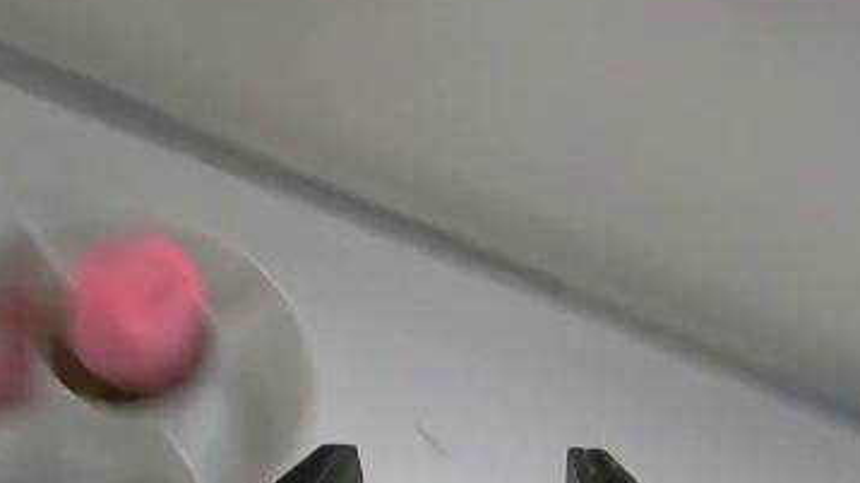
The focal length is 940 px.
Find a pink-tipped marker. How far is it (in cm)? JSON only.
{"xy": [135, 318], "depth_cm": 30.5}
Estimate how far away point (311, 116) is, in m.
0.529
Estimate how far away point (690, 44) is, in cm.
44.4
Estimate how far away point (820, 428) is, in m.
0.637
